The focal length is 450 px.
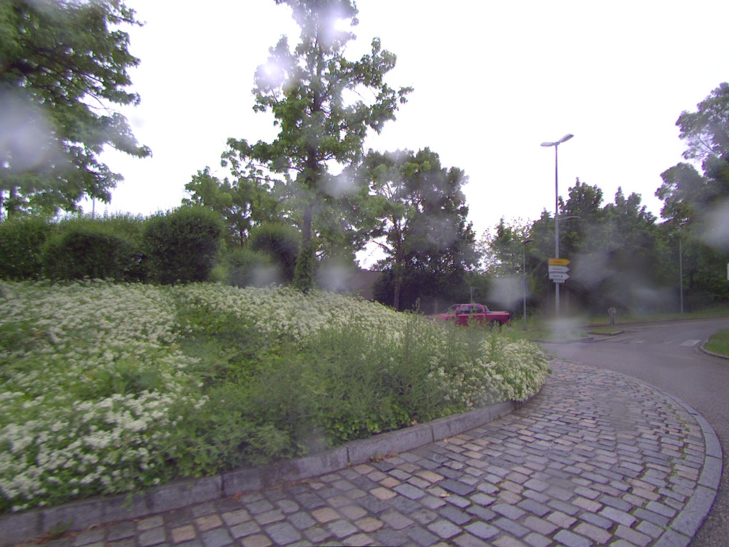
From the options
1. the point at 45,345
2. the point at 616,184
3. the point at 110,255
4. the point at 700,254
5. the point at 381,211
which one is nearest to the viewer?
the point at 45,345

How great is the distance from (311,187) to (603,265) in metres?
36.0

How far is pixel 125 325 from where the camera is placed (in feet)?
17.9

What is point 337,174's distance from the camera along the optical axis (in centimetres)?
865

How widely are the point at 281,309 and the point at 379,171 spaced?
412 centimetres

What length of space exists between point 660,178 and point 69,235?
2282 centimetres

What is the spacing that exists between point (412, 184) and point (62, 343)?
2371 cm

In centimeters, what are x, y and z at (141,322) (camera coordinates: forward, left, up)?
(554, 279, -58)

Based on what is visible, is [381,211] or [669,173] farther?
[669,173]

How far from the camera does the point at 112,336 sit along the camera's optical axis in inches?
186

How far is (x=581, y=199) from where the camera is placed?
37.2 metres

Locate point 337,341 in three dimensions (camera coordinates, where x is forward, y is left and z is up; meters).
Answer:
(5.44, 0.32, -0.80)

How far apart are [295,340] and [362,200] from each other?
3247mm

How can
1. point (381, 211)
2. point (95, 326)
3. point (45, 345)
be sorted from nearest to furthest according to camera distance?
point (45, 345) < point (95, 326) < point (381, 211)

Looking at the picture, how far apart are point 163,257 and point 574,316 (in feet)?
114

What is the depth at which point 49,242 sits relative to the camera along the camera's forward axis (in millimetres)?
8505

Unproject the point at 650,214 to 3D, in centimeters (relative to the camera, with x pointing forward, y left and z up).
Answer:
(4061, -2557, 507)

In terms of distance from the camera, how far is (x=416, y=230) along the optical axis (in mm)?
27686

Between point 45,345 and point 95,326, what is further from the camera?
point 95,326

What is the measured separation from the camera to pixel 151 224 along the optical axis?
994cm

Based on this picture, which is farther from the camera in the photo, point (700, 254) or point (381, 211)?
point (700, 254)

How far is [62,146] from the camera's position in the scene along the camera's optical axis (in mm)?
7206

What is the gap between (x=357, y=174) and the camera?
10.2m
